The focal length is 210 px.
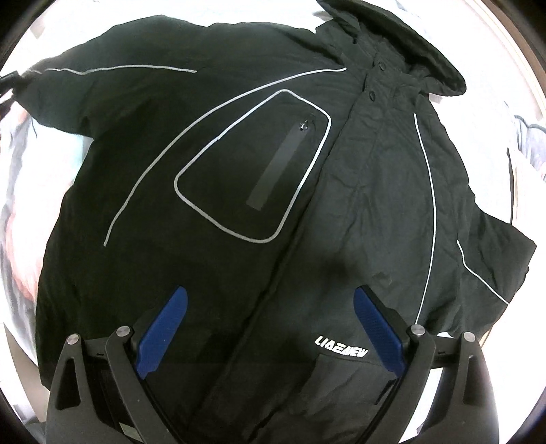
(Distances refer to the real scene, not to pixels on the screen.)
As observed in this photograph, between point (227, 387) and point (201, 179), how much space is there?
0.205 meters

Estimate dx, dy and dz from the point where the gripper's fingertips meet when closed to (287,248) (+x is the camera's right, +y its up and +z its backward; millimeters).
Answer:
(16, 17, -56)

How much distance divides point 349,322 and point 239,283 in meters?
0.117

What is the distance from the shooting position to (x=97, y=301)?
150mm

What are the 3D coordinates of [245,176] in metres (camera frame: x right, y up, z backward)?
(-0.020, 0.045, -0.185)

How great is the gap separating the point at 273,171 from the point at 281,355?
174 mm

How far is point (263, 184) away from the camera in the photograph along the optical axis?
187mm

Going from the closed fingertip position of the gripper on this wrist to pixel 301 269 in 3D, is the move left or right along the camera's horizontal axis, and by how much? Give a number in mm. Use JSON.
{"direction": "right", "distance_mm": 29}

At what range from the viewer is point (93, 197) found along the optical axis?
157 millimetres

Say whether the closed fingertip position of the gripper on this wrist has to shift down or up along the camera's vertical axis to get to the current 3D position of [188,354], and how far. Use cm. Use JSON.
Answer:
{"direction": "down", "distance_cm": 8.4}

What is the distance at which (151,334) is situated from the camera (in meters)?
0.067

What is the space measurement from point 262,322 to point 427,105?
14.38 inches

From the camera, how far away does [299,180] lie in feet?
0.631

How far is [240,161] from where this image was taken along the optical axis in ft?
0.607

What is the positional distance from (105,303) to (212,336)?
11.4 cm

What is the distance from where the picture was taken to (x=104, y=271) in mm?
155

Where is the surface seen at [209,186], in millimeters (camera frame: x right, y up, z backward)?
(-52, 35, -179)

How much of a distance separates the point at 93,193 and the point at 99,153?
1.70 inches

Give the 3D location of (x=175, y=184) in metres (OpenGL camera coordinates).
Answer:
(-0.082, 0.038, -0.171)

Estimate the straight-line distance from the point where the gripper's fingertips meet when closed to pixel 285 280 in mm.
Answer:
57

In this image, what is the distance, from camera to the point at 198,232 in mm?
175

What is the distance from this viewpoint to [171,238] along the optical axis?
0.558 ft
